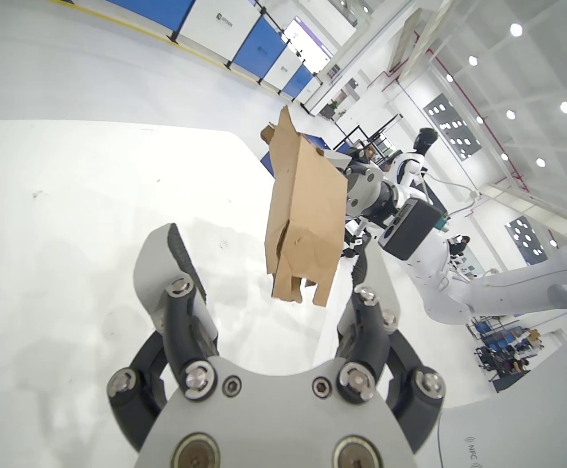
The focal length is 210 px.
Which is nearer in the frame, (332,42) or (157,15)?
(157,15)

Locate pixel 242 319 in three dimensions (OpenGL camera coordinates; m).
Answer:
(-0.055, -0.132, -0.347)

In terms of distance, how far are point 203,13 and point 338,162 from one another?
404.3cm

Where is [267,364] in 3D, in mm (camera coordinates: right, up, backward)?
(-14, -199, -334)

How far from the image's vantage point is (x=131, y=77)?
1687 millimetres

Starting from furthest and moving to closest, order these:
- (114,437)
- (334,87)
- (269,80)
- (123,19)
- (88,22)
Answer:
(334,87) → (269,80) → (123,19) → (88,22) → (114,437)

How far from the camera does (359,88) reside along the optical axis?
19.035 ft

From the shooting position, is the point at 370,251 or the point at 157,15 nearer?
the point at 370,251

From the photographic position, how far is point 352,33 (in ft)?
15.522

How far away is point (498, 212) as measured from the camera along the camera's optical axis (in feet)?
16.633

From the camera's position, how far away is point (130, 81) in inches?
64.85

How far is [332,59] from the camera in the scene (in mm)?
5095

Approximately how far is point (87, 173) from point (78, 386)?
27.8cm

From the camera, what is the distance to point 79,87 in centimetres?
124.5

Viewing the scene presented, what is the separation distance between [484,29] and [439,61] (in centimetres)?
174.8

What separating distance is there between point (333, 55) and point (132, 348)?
696.8 cm

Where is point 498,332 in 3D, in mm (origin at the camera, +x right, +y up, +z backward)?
(5253, -2203, -4576)

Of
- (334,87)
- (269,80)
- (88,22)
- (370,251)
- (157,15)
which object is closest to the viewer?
(370,251)

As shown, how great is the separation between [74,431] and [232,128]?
2.846 meters

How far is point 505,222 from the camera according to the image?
4986 millimetres

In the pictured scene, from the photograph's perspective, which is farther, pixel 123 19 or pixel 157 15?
pixel 157 15

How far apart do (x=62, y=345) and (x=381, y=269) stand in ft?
0.941

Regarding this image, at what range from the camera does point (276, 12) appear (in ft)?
14.706
